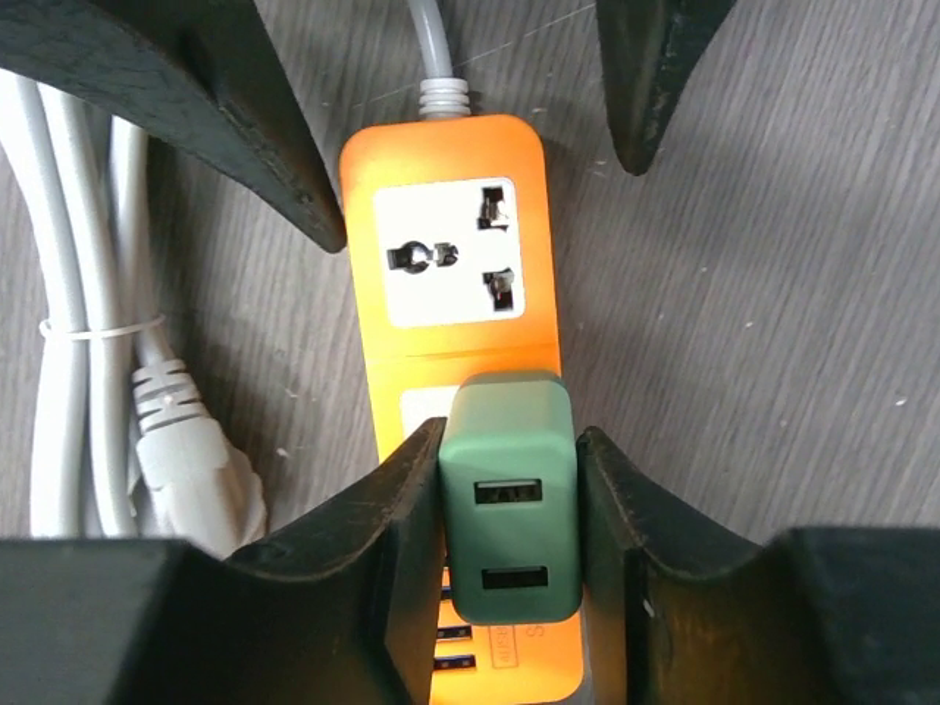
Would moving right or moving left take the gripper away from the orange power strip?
right
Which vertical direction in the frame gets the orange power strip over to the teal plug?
down
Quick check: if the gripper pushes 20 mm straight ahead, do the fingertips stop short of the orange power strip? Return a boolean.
true
